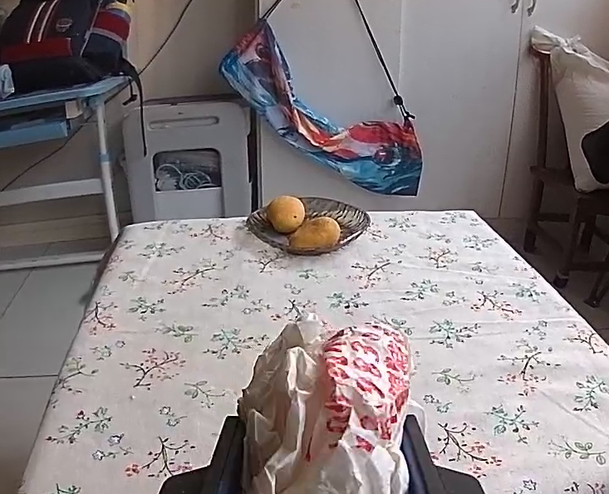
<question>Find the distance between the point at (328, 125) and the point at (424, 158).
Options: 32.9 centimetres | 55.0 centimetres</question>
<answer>32.9 centimetres</answer>
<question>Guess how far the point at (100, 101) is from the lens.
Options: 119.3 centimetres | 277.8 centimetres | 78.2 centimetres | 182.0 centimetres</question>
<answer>119.3 centimetres</answer>
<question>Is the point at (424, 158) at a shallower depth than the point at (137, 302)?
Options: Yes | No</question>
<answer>No</answer>
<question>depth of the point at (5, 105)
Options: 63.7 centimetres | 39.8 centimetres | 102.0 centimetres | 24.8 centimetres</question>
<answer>102.0 centimetres</answer>
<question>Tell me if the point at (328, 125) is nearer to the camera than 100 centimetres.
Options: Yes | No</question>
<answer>No</answer>
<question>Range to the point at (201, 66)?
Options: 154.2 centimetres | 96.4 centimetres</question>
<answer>154.2 centimetres</answer>
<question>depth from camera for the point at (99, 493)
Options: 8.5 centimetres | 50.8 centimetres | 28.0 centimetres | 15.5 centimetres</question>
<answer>28.0 centimetres</answer>
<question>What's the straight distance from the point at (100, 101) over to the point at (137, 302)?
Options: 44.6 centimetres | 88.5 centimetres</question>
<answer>88.5 centimetres</answer>
